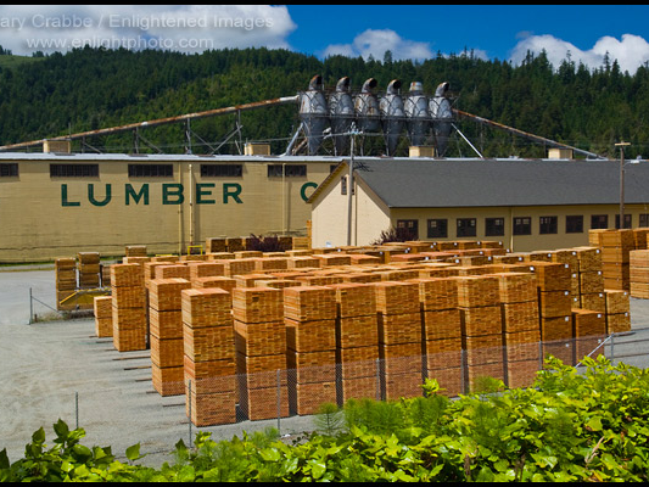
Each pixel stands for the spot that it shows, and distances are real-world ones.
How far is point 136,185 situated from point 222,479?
50353 millimetres

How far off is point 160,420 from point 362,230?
31076 millimetres

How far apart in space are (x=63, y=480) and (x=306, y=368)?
11.1m

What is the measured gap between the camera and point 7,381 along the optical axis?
19751 mm

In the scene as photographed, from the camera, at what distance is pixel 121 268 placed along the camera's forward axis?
22.9 meters

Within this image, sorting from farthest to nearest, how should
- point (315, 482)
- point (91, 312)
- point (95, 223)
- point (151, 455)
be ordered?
point (95, 223), point (91, 312), point (151, 455), point (315, 482)

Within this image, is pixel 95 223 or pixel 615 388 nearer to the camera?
pixel 615 388

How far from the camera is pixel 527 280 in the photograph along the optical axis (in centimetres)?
1838

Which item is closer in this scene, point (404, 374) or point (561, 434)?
point (561, 434)

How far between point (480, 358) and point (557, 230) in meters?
33.0

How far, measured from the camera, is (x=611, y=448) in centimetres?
624

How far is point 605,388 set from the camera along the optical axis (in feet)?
23.3

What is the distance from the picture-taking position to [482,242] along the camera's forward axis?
118ft

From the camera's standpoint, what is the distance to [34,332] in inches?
1056

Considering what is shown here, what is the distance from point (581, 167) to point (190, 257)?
116 feet

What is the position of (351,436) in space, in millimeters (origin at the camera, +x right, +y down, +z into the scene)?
(224, 1615, 5937)

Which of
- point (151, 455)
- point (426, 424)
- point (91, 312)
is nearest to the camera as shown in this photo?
point (426, 424)

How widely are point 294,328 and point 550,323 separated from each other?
792cm

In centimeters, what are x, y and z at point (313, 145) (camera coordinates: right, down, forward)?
(-118, -1050, 7587)

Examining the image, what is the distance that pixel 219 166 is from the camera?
5545 cm

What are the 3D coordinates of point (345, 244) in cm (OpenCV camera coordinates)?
(137, 4, 4720)

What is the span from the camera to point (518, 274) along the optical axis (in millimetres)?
18214

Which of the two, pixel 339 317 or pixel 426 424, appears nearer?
pixel 426 424
